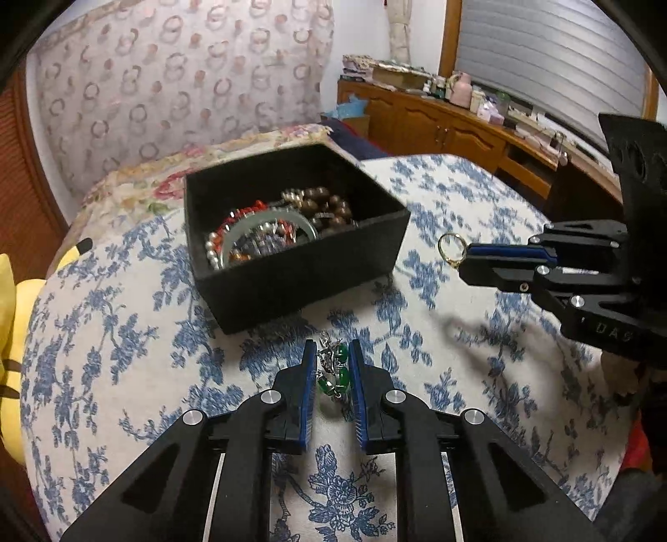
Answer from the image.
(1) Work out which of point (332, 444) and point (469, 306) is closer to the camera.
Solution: The closer one is point (332, 444).
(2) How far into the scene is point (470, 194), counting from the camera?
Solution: 28.7 cm or so.
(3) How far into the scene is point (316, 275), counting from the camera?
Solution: 14.6 cm.
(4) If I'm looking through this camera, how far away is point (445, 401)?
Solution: Around 12.9 cm.
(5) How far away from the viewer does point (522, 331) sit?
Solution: Close to 15.9 cm.
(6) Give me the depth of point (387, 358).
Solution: Depth: 14.7 cm.
